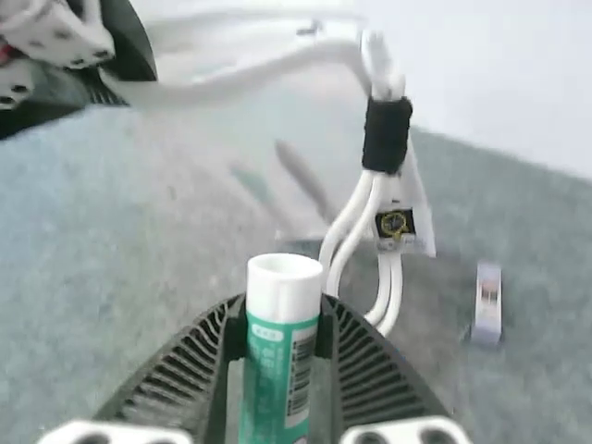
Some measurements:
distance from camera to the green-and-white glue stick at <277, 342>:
11.2 centimetres
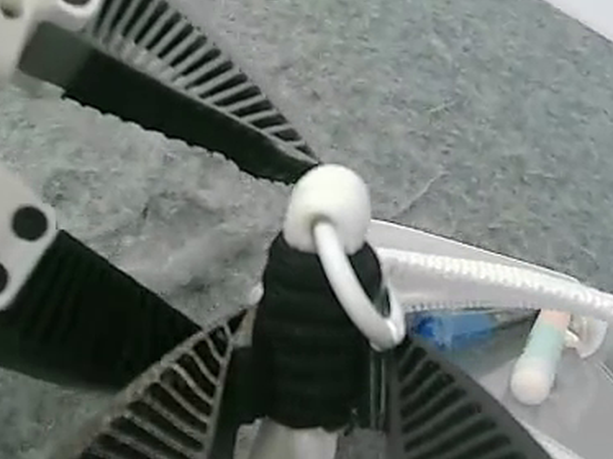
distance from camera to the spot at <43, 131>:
34.9 centimetres
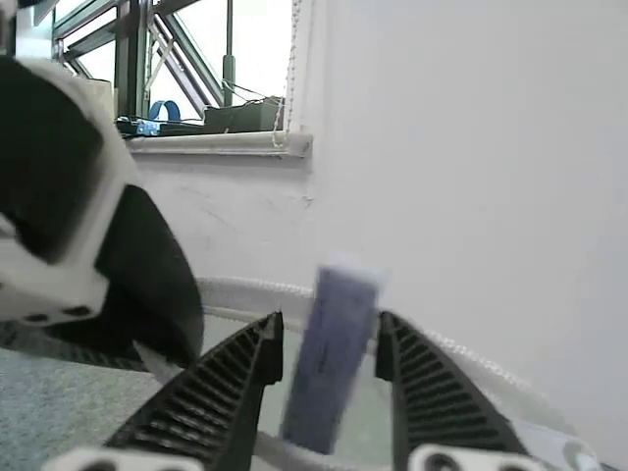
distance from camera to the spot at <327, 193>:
55.7 centimetres
